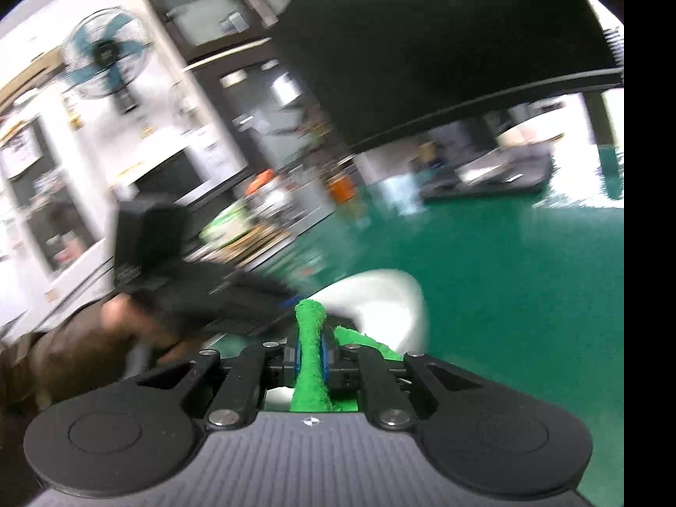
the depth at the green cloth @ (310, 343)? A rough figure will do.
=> 117 mm
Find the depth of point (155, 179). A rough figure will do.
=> 963 mm
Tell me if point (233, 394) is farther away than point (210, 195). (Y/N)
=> N
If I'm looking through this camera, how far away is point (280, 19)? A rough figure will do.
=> 399 mm
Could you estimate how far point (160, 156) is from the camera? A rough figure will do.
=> 959 mm
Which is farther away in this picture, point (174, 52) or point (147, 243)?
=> Point (174, 52)
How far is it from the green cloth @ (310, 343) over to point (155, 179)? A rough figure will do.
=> 1090 mm
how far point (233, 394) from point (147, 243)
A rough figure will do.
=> 160 mm
